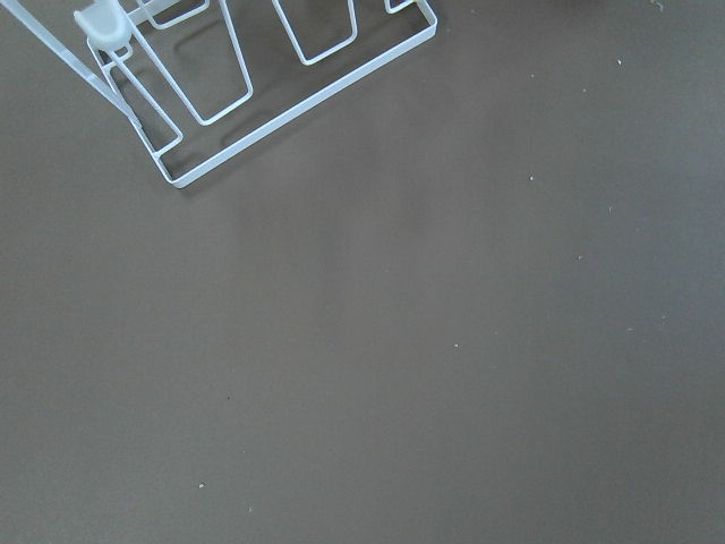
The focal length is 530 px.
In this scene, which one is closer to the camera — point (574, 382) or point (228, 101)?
point (574, 382)

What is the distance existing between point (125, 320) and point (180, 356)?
0.048m

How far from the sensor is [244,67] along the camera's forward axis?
13.74 inches

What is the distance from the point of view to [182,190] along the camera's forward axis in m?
0.387

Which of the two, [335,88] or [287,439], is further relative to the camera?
[335,88]

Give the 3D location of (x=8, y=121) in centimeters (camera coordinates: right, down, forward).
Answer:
(-26.7, -11.6, 39.5)

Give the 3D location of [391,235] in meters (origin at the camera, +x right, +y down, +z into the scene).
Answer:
(0.020, -0.029, 0.380)

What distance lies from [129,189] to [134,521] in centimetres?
23.5

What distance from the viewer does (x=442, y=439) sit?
0.365 metres

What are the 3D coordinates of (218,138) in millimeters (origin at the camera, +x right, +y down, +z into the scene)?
(-107, -101, 390)

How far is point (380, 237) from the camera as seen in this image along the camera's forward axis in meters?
0.380

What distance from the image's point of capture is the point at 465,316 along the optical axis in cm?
37.3

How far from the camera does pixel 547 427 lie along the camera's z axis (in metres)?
0.364

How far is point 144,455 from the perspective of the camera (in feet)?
1.208

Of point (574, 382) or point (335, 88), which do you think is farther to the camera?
point (335, 88)

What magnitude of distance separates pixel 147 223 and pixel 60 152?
0.087 metres

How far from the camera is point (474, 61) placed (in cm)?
39.2

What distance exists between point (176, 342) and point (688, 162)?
1.281ft

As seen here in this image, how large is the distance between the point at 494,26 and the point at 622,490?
344 mm

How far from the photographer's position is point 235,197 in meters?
0.385

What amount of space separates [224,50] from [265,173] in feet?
0.329
